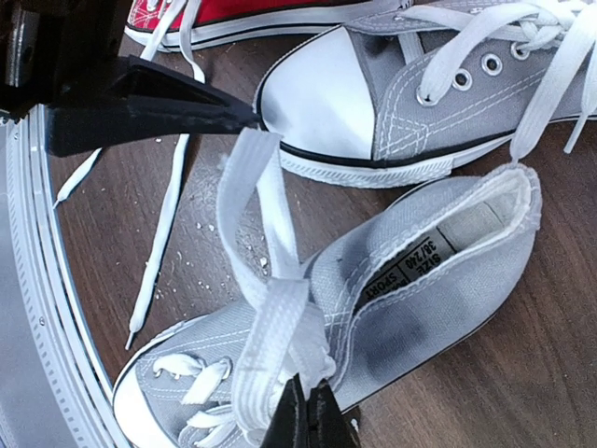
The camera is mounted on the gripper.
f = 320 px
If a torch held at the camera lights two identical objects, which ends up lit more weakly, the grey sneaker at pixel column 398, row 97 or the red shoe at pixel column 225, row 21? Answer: the red shoe
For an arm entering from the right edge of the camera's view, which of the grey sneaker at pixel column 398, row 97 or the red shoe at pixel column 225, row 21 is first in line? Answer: the grey sneaker
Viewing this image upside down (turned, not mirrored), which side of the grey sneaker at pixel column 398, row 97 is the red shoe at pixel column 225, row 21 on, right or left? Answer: right
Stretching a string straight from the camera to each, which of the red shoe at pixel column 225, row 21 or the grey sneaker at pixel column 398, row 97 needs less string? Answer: the grey sneaker
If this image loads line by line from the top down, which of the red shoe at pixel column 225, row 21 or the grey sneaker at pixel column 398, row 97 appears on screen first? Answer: the red shoe
